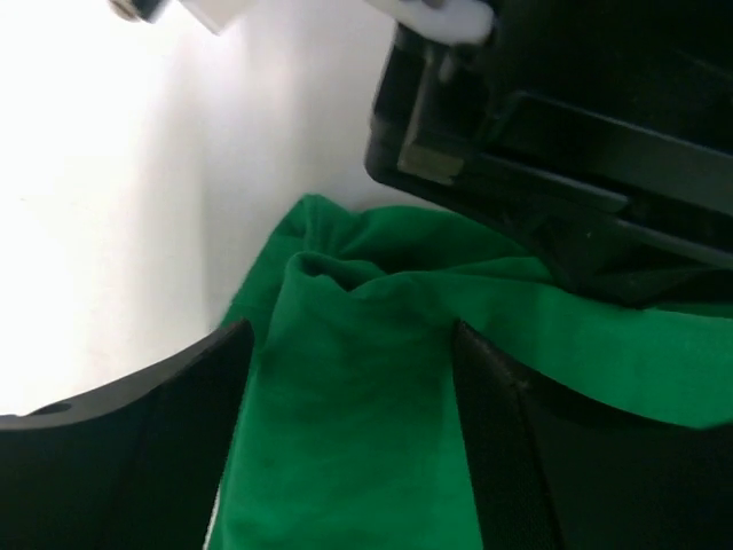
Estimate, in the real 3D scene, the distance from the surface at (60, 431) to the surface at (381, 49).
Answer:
About 15.9 centimeters
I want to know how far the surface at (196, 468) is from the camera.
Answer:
About 10.6 centimeters
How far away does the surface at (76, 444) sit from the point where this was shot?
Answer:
About 6.2 centimeters
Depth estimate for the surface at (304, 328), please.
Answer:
About 15.1 centimeters
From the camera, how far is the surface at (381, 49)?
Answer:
About 16.8 centimeters
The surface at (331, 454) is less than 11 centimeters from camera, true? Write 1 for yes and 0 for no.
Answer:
0
